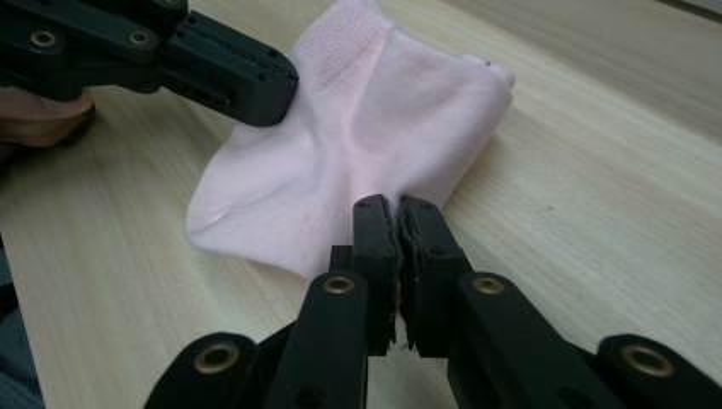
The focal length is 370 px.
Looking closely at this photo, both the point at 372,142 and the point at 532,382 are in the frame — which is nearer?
the point at 532,382

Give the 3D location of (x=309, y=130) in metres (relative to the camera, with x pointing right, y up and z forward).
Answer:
(-0.015, 0.021, 0.107)

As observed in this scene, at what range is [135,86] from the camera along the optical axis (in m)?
0.115

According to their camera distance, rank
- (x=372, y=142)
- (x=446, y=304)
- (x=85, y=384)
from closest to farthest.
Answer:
1. (x=446, y=304)
2. (x=372, y=142)
3. (x=85, y=384)

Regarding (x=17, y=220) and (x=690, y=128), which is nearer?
(x=690, y=128)

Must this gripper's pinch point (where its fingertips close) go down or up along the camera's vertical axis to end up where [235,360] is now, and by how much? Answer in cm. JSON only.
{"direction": "down", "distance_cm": 1.7}

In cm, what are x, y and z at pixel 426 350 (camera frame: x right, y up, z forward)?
(1.3, -3.0, 7.5)

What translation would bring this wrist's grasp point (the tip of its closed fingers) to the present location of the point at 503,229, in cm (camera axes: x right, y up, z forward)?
(3.5, -0.1, 0.1)

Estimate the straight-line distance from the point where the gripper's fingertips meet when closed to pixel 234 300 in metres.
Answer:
0.059

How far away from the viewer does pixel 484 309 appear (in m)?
0.061

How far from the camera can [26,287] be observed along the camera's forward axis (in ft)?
0.486

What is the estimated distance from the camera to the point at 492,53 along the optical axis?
0.145 m

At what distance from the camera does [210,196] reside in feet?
0.362

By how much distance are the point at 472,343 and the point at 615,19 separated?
14.3cm

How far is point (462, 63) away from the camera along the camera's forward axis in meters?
0.087

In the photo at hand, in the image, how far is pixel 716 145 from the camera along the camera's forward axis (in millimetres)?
110

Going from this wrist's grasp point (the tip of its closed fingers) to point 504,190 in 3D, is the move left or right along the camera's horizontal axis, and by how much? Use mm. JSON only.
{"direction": "right", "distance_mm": 38}

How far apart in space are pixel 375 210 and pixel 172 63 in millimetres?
82

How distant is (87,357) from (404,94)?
5.42 inches

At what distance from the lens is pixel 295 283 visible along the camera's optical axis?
0.122 m

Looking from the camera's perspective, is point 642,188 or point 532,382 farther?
point 642,188

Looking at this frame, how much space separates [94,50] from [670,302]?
17.1 cm

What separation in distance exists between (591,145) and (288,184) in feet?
0.318

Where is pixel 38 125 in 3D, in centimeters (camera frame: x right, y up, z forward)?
(-13.7, 3.4, 15.6)

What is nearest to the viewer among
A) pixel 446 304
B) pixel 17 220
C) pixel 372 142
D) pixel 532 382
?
pixel 532 382

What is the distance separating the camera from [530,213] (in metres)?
0.114
